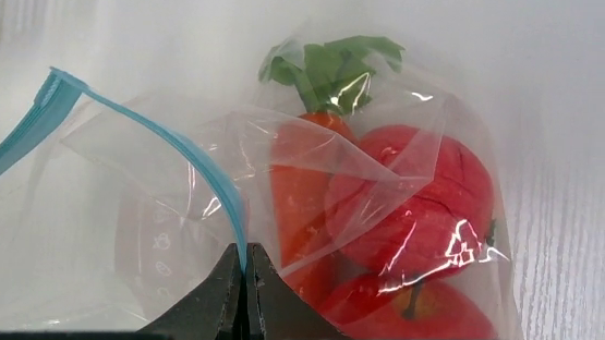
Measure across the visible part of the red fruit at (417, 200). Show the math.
Real span ≈ 6.8 cm
Edges: (368, 267), (460, 143)
Span in pixels = √((460 − 368)² + (267 − 143)²) = 154 px
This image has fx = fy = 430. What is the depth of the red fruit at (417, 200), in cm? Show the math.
Distance from the camera = focal length × real span ÷ span in pixels = 430 × 6.8 ÷ 154 = 19.0 cm
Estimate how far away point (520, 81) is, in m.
0.20
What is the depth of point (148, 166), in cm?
27.7
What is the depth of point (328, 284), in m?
0.20
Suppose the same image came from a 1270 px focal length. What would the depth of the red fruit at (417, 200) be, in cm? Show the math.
Distance from the camera = focal length × real span ÷ span in pixels = 1270 × 6.8 ÷ 154 = 56.1 cm
